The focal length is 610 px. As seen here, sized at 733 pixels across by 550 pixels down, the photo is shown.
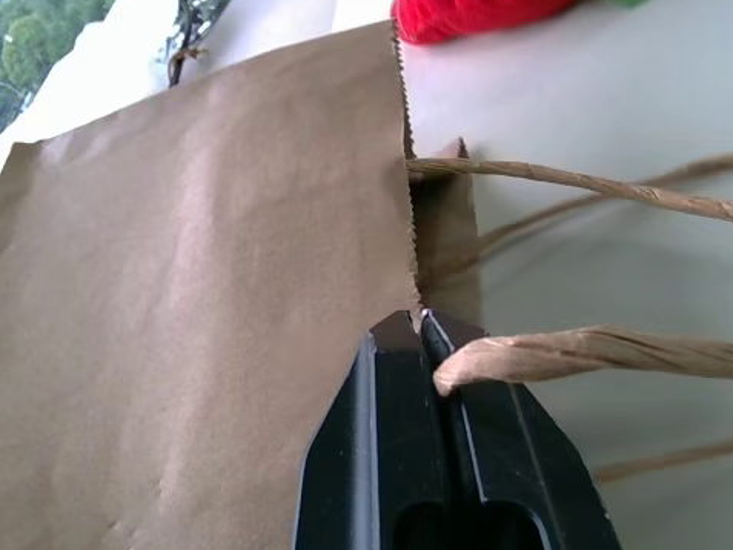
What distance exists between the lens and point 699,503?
10.2cm

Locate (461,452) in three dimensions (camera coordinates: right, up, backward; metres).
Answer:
(0.010, -0.020, -0.066)

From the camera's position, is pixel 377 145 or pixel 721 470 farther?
pixel 377 145

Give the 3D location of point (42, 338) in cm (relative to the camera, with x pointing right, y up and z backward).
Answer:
(-8.8, -1.7, -16.2)

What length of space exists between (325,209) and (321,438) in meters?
0.080

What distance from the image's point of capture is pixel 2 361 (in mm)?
163

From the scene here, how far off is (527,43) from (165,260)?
5.29 inches

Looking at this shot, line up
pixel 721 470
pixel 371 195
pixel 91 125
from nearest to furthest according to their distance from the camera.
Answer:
pixel 721 470
pixel 371 195
pixel 91 125

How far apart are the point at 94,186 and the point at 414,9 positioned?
0.127m

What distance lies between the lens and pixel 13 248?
0.188 metres

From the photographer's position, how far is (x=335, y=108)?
0.159 metres

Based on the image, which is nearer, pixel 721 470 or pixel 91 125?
pixel 721 470

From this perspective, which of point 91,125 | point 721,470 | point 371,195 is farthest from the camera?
point 91,125

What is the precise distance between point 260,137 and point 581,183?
0.084 metres

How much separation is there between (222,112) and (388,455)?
14.0 centimetres

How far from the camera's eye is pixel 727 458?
10.4 centimetres

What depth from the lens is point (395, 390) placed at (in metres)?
0.069

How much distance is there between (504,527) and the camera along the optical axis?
0.061 m

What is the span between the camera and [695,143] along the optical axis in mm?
141

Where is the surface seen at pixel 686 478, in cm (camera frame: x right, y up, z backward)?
(5.7, -3.6, -10.5)

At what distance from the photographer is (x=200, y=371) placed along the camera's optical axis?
0.129 metres

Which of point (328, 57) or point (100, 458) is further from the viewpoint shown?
point (328, 57)

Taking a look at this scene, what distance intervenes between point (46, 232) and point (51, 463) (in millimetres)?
83
